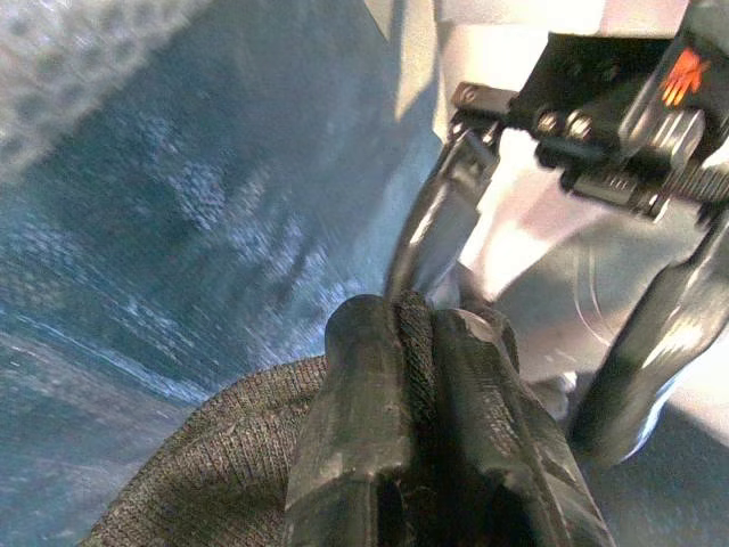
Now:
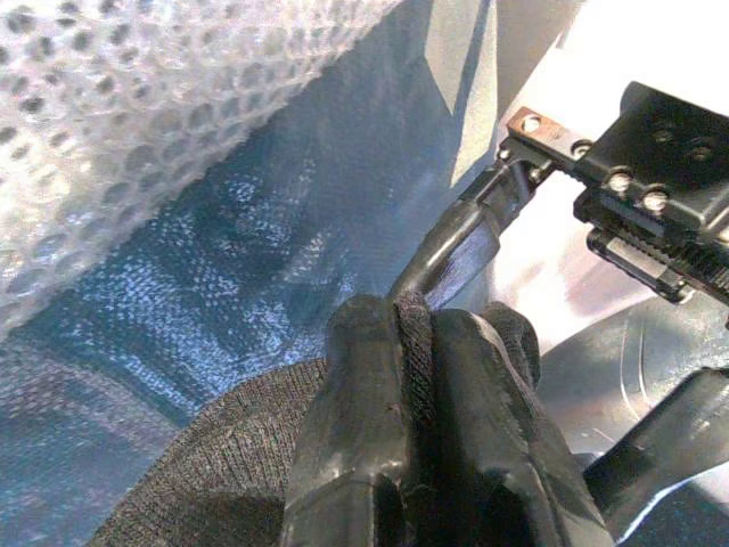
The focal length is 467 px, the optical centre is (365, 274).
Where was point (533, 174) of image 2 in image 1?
moved
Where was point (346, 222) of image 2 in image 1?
[284, 163]
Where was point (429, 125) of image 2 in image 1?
[365, 56]
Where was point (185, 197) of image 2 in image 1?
[83, 133]
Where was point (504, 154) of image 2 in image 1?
moved
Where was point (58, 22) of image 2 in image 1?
out of view
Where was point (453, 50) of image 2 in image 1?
out of view
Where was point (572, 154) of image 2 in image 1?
moved
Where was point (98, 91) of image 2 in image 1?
out of view
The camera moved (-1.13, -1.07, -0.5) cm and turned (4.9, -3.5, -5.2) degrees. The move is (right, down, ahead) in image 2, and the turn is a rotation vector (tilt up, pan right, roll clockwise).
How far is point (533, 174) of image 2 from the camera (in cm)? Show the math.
Same point in image 1: it moved, so can't triangulate
Depth by eye ≈ 14.9 cm
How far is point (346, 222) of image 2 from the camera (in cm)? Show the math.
Same point in image 1: (284, 163)
Lens distortion: small
With the camera's turn undone = (284, 163) rotated by (-4.9, 3.5, 5.2) degrees = (323, 200)
Parallax in x = 323 - 346 = -23 px
Pixels from centre = 323 - 365 = -42 px
Depth = (focal length · move right - pixels from centre · move ahead) / parallax = (467 · (-1.13) - (-42) · (-0.5)) / (-23) = (-527.71 - 21) / (-23) = -548.71 / (-23) = 23.9 cm
